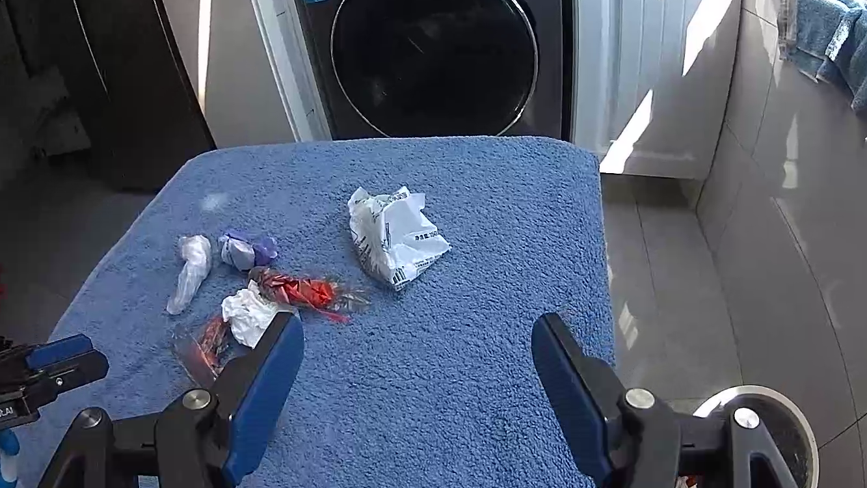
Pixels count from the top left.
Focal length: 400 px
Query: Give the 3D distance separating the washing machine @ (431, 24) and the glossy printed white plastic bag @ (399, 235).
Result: 63 centimeters.
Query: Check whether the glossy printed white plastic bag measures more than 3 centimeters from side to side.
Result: Yep.
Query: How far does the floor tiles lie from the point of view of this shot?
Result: 75 centimeters.
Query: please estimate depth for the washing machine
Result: 79 centimeters.
